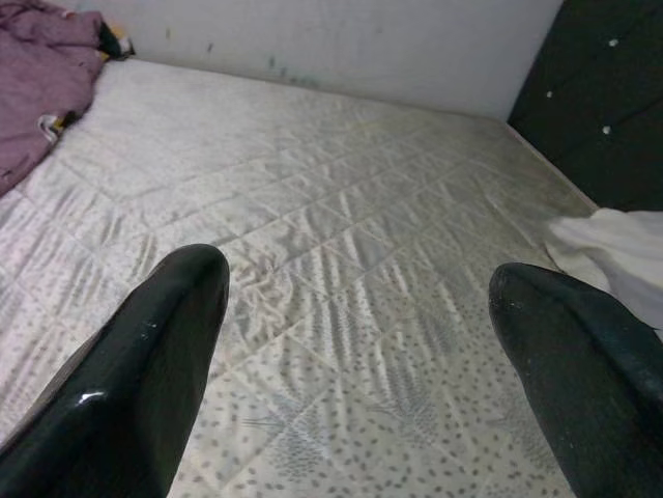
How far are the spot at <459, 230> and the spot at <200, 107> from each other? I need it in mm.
694 millimetres
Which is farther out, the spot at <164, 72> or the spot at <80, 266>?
the spot at <164, 72>
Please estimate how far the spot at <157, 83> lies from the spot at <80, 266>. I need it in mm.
707 millimetres
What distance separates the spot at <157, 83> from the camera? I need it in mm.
1102 millimetres
